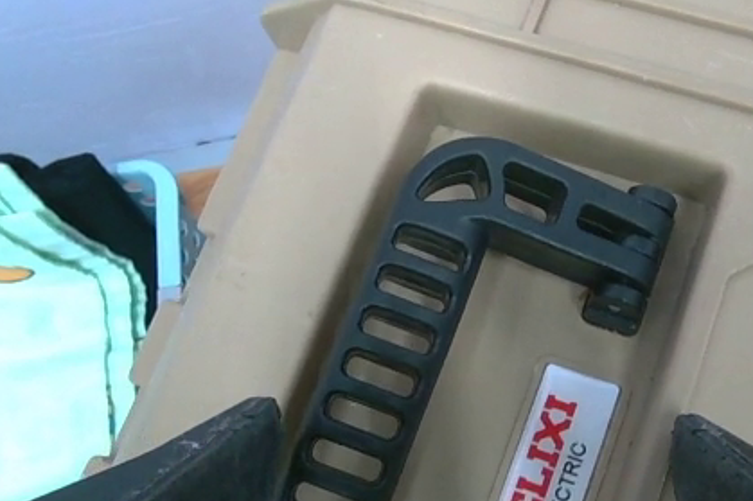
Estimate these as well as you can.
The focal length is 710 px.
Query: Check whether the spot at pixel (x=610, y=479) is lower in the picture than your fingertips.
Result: yes
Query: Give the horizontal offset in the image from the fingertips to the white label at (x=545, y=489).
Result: right: 0.7 inches
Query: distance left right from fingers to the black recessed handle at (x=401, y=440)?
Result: left: 0.6 inches
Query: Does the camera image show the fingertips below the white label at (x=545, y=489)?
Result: no
